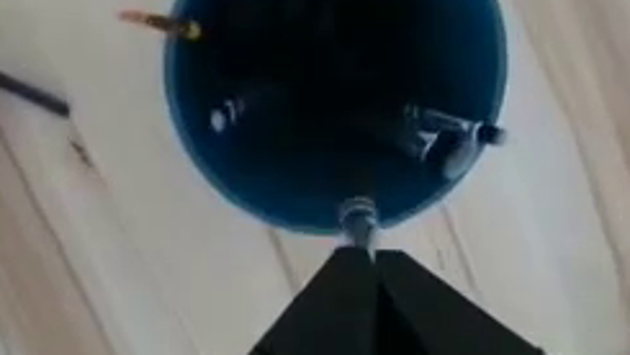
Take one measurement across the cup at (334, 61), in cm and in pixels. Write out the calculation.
Actual size: about 8.4 cm
Endpoints: (165, 61), (505, 61)
Size in the image = 505 - 165 = 340 px
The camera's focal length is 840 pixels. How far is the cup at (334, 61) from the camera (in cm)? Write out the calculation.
Distance from the camera = focal length * actual size / size in the image = 840 * 8.4 / 340 = 20.8 cm
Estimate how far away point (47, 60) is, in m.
0.321
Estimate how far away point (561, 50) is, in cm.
34.1
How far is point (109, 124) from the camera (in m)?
0.327
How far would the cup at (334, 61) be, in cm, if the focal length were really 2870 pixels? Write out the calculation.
Distance from the camera = focal length * actual size / size in the image = 2870 * 8.4 / 340 = 70.9 cm
